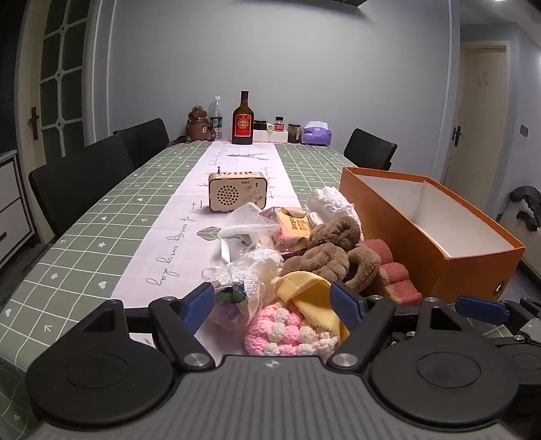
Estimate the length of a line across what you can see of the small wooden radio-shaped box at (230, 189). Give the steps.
Real size ≈ 11.6 cm
Opposite edges: (208, 189), (267, 189)
Apparent size = 267 - 208 = 59 px
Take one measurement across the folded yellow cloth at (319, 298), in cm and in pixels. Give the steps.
Real size ≈ 4.2 cm
Opposite edges: (305, 318), (330, 283)
Apparent size = √((330 - 305)² + (318 - 283)²) = 43 px
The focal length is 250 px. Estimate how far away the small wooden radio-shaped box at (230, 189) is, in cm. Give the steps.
Depth = focal length × real size / apparent size = 250 × 11.6 / 59 = 49.2 cm
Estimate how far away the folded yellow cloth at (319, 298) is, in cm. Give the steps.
Depth = focal length × real size / apparent size = 250 × 4.2 / 43 = 24.4 cm
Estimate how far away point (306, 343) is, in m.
0.216
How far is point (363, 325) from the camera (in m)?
0.079
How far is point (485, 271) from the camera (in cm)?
22.2
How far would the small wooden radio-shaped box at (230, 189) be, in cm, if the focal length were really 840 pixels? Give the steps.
Depth = focal length × real size / apparent size = 840 × 11.6 / 59 = 165.2 cm
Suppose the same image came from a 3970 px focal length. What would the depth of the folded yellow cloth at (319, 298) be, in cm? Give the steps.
Depth = focal length × real size / apparent size = 3970 × 4.2 / 43 = 387.8 cm
